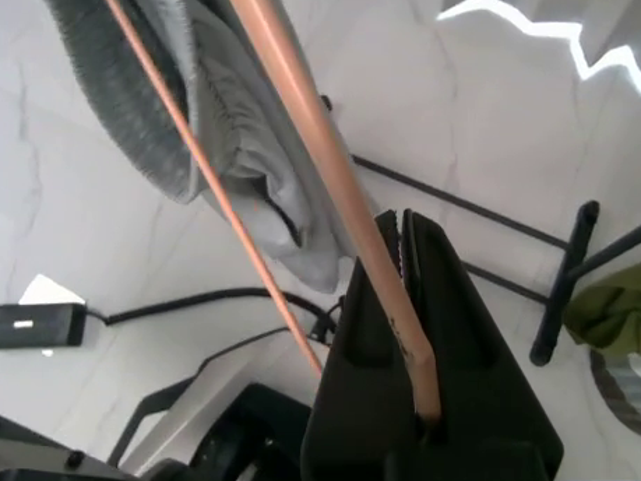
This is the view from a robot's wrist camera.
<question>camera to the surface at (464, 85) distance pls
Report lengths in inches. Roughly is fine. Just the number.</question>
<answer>47</answer>
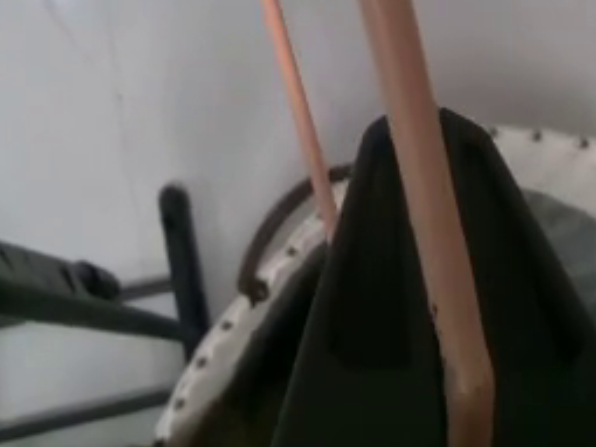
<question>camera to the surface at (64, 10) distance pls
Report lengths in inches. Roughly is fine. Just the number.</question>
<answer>45</answer>
